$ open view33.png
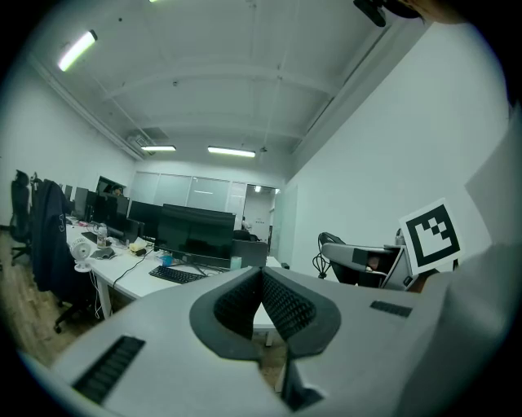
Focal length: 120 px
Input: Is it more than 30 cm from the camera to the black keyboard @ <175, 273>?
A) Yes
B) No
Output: A) Yes
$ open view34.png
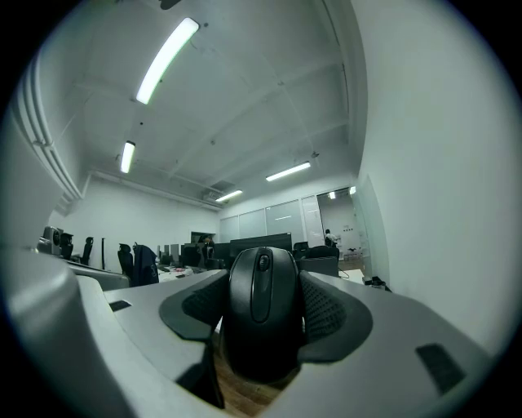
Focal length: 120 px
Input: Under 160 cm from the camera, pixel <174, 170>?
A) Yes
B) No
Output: B) No
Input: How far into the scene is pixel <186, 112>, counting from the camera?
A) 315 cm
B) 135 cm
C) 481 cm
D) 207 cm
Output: D) 207 cm
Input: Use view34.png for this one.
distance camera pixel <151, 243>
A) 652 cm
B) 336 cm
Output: B) 336 cm
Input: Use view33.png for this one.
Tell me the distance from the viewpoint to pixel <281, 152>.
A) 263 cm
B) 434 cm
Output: B) 434 cm
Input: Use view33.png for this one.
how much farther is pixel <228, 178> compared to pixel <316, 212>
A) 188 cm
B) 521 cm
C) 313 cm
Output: A) 188 cm
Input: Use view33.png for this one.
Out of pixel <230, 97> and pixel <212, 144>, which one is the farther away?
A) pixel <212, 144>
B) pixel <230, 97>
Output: A) pixel <212, 144>
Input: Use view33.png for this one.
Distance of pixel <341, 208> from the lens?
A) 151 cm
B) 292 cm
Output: A) 151 cm
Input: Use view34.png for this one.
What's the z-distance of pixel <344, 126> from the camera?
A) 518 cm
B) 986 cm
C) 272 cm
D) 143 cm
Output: C) 272 cm
